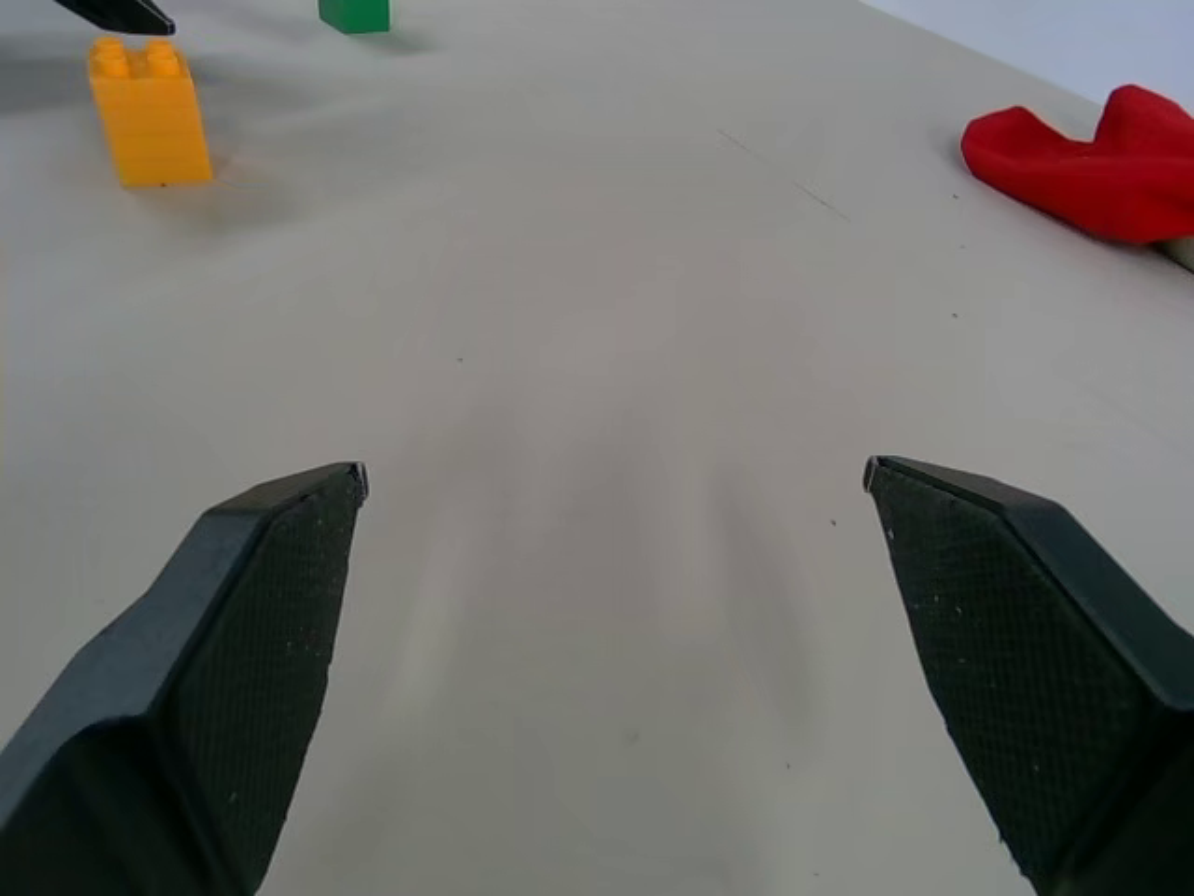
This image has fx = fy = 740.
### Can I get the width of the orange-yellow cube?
3.0 centimetres

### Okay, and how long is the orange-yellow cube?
4.3 centimetres

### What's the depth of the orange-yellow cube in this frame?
23.2 centimetres

